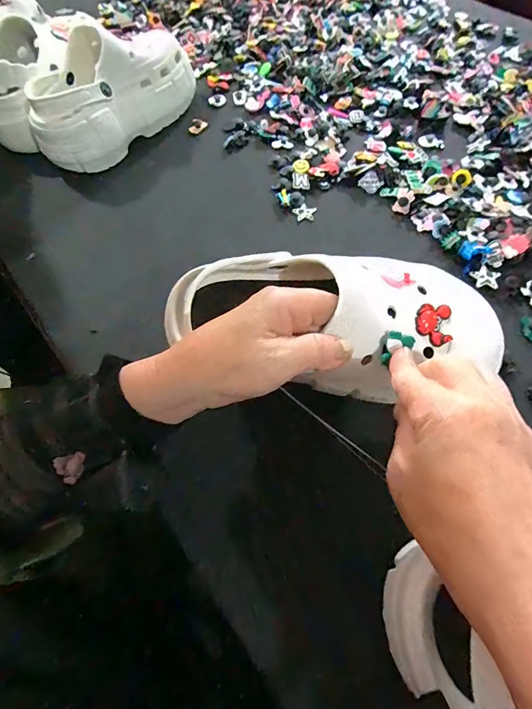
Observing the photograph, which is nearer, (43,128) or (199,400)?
(199,400)

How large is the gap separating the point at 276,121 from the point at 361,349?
0.428m

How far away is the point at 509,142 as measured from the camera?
1.581ft

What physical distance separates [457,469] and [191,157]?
0.501 meters

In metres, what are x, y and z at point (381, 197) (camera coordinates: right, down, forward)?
(0.140, -0.193, 0.451)

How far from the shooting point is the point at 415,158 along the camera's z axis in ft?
1.561

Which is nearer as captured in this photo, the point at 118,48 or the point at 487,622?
the point at 487,622

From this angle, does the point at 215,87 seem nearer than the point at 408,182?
No

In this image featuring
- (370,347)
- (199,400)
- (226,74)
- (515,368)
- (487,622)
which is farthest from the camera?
(226,74)

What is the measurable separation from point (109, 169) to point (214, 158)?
0.458 ft

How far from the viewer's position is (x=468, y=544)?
0.155 m

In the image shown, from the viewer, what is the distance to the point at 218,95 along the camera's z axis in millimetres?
558

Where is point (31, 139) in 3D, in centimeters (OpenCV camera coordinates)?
(-30.7, -28.4, 46.9)

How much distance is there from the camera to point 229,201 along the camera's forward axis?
497mm

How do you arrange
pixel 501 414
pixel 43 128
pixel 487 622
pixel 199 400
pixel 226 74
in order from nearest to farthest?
pixel 487 622
pixel 501 414
pixel 199 400
pixel 43 128
pixel 226 74

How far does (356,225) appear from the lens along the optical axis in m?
0.432

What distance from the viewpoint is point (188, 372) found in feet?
0.701

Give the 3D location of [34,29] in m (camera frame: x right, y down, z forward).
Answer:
(-0.318, -0.448, 0.482)

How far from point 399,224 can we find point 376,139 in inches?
6.12

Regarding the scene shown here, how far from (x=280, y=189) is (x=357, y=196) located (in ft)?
0.316

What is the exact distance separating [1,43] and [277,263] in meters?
0.566

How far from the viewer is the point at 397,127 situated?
50.5 centimetres

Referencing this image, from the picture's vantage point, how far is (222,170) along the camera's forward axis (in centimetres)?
49.5
